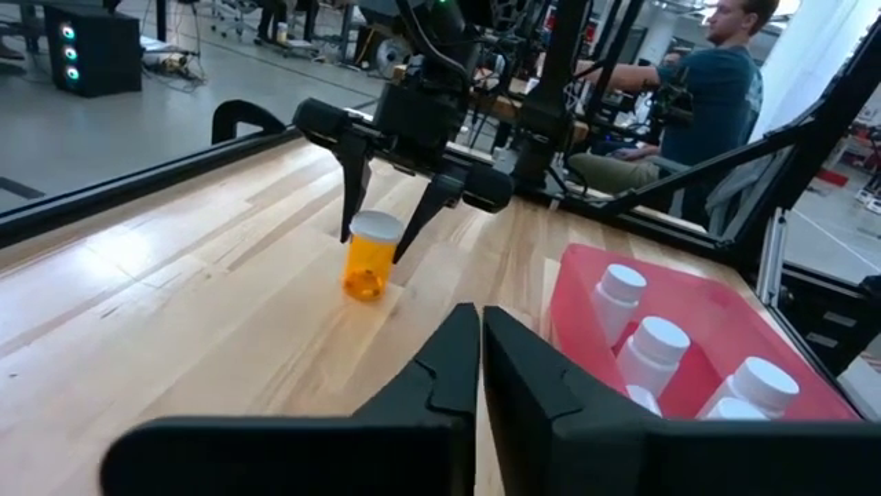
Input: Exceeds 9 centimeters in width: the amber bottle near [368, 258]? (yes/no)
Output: no
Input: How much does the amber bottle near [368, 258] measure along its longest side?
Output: roughly 7.8 centimeters
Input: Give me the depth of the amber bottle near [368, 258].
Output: roughly 37.3 centimeters
